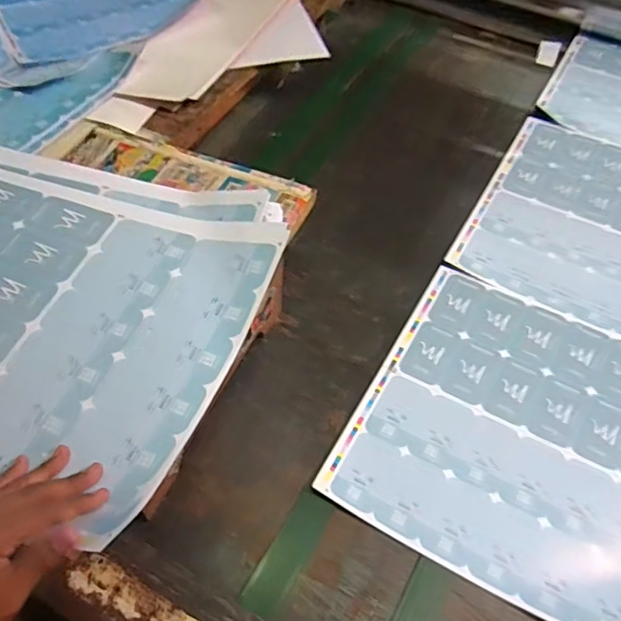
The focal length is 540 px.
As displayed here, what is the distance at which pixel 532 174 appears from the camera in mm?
969

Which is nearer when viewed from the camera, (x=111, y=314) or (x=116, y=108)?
(x=111, y=314)

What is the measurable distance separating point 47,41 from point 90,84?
15.3 centimetres

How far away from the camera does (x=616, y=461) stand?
2.153ft

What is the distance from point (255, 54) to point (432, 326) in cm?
52.6

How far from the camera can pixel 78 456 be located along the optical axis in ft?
1.344

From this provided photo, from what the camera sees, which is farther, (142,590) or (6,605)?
(142,590)

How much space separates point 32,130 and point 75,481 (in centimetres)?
59.7

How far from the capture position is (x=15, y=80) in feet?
2.790

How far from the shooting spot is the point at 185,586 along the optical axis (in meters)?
0.500

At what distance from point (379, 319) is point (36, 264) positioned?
1.419ft

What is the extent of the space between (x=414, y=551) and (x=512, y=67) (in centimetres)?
96.5

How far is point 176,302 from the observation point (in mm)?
525

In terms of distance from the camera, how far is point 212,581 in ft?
1.688

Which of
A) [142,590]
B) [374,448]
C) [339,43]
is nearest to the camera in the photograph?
[142,590]

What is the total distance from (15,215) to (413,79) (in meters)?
0.799

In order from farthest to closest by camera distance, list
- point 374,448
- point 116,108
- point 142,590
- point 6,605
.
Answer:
point 116,108
point 374,448
point 142,590
point 6,605

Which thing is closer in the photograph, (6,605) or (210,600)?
(6,605)

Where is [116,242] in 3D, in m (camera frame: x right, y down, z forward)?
(-0.206, -0.068, 0.572)

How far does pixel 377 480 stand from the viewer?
0.606 metres

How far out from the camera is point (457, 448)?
0.644 meters

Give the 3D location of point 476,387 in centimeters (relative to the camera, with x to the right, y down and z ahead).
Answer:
(20.4, 10.3, 70.2)

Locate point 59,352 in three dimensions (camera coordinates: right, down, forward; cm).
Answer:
(-23.3, 4.0, 47.8)
